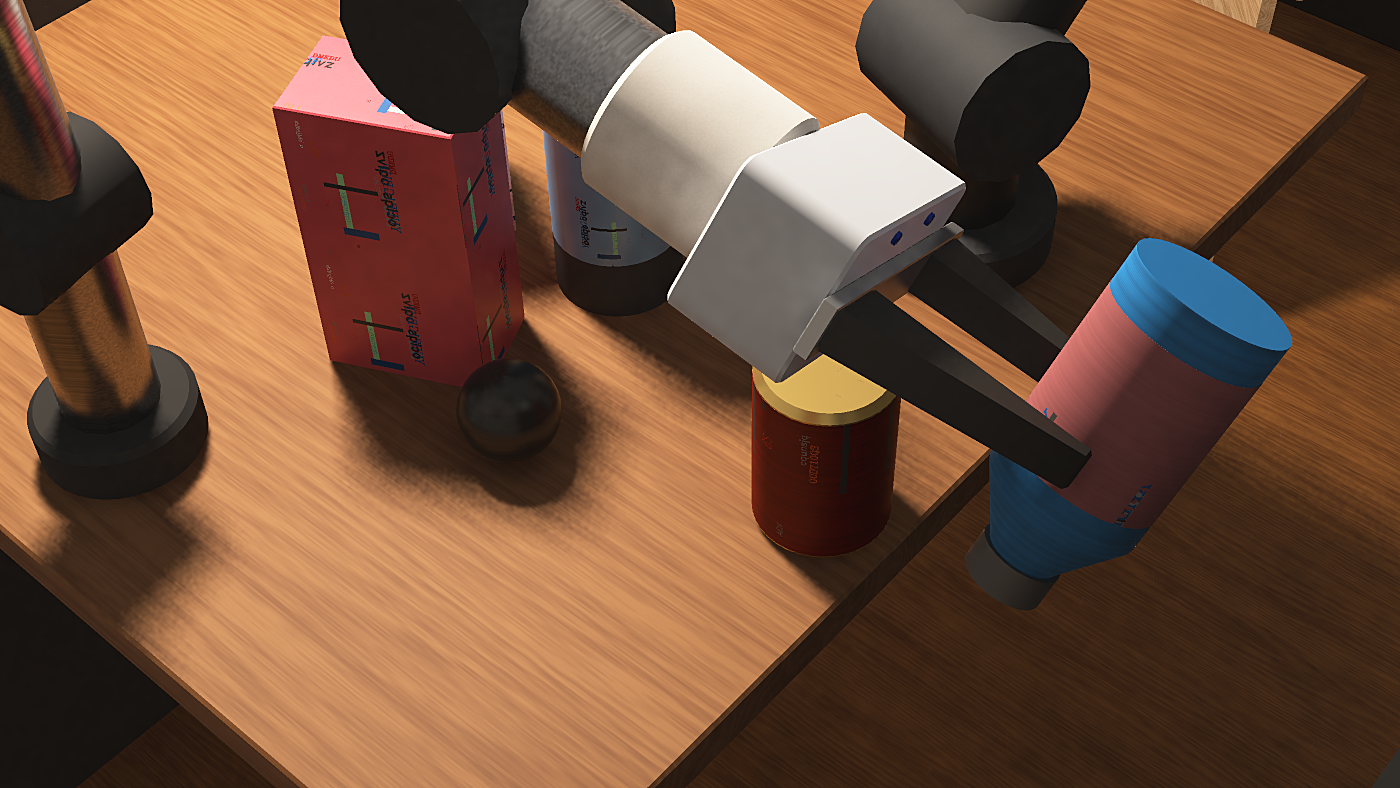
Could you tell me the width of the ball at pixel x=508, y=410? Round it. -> 2 inches
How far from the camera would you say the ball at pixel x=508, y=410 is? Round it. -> 39 inches
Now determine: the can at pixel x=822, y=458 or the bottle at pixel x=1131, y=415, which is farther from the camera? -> the can
